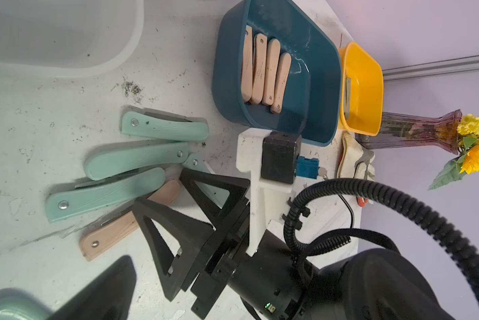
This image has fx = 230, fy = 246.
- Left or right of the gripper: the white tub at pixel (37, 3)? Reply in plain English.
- left
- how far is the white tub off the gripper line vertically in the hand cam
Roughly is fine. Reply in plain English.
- Nudge it 10 cm up.
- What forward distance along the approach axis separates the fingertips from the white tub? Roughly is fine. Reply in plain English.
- Close to 14 cm.
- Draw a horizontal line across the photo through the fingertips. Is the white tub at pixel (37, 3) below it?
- No.
